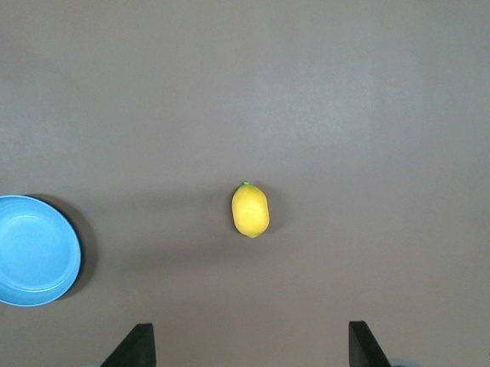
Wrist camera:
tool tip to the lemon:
360 millimetres
